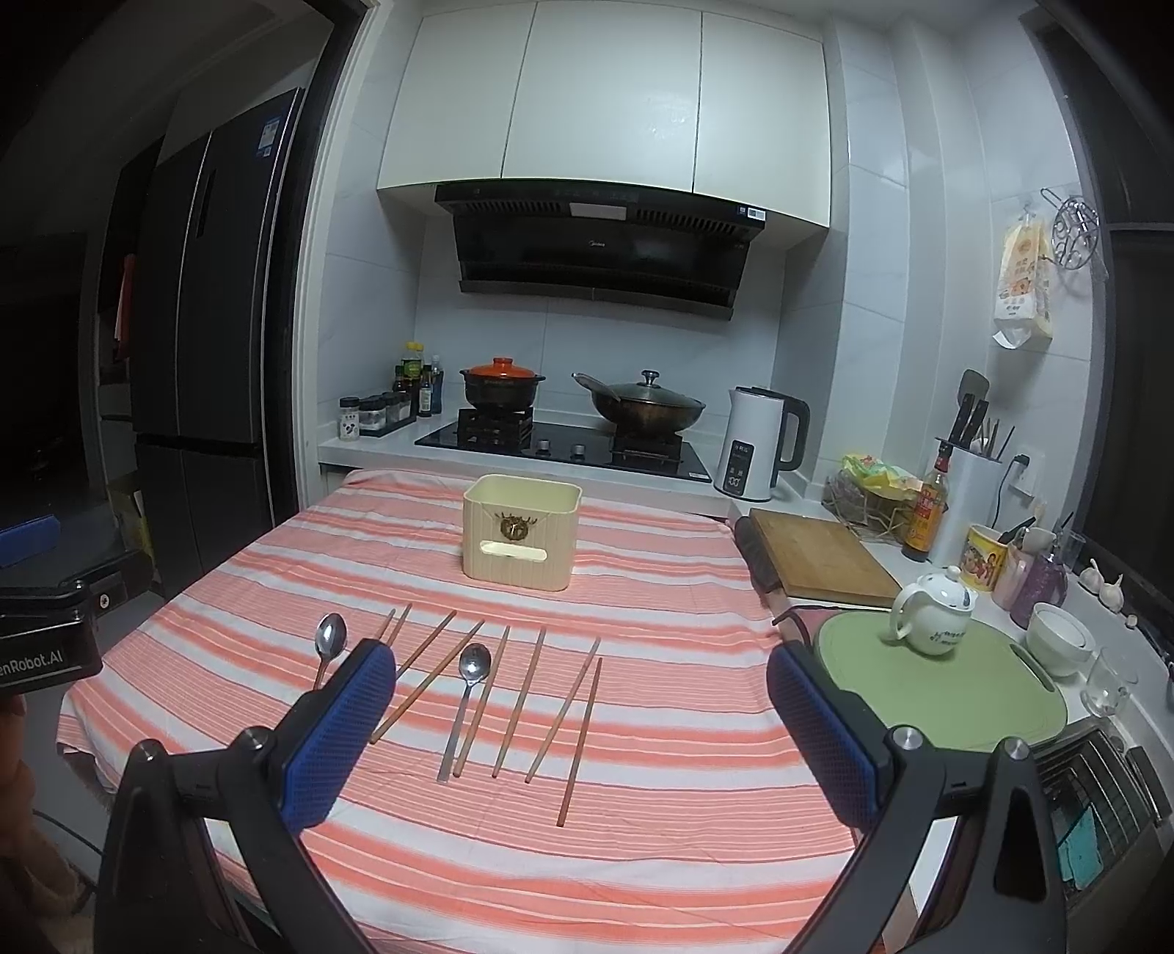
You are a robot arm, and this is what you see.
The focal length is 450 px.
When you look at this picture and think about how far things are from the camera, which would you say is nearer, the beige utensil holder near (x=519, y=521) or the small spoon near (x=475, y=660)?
The closer one is the small spoon.
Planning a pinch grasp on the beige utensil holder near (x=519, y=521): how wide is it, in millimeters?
Looks like 160 mm.
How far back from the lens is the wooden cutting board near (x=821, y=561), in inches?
Approximately 25.3 in.
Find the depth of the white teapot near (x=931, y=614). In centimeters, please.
The depth is 40.0 cm.
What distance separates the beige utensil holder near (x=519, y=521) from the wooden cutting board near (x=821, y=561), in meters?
About 0.473 m, straight-line.
